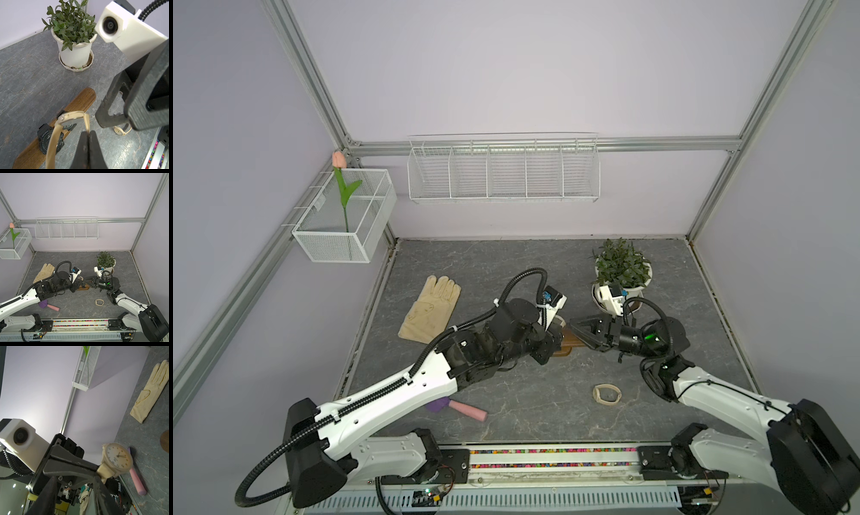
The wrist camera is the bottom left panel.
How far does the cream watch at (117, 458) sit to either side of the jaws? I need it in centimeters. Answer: right 4.5
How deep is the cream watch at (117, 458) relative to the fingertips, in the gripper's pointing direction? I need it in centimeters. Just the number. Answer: 1.5
